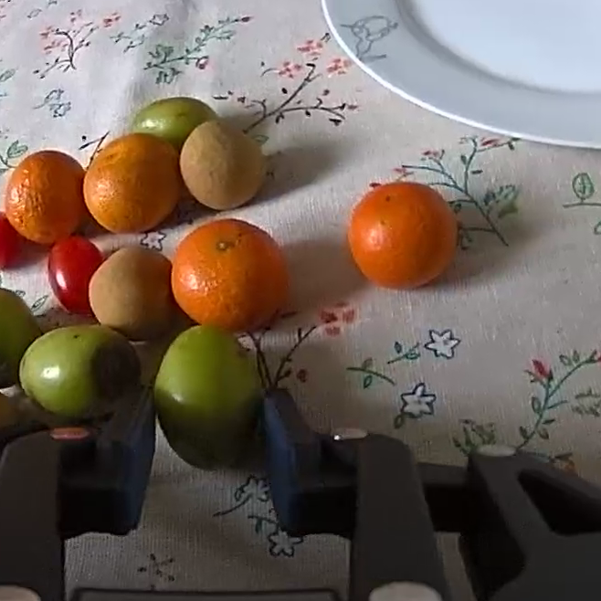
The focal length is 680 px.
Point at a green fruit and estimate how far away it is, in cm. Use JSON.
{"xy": [207, 393], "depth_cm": 15.1}
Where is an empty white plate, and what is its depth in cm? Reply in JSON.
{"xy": [561, 15], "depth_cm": 23.3}
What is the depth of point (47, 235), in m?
0.232
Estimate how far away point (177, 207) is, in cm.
23.4
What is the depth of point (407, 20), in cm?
25.1
